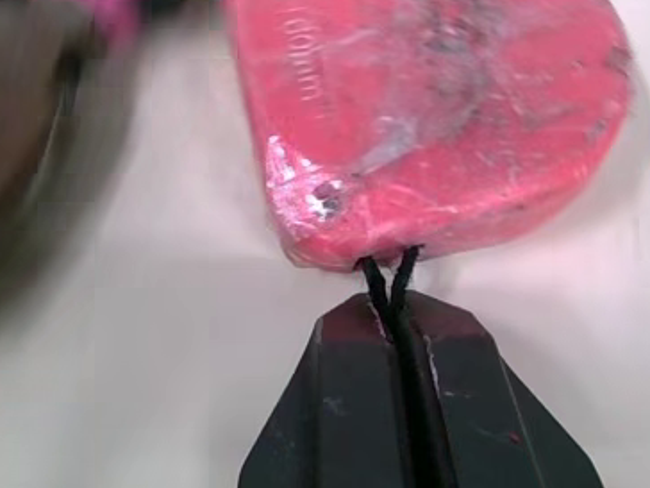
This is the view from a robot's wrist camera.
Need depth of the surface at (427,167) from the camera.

94 millimetres

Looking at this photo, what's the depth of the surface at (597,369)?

118 millimetres

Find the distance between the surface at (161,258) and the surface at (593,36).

79 millimetres

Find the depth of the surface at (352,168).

94 millimetres

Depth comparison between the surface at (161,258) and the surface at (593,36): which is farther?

the surface at (161,258)

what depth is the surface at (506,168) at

95 millimetres

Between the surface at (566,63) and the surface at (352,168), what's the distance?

36 millimetres

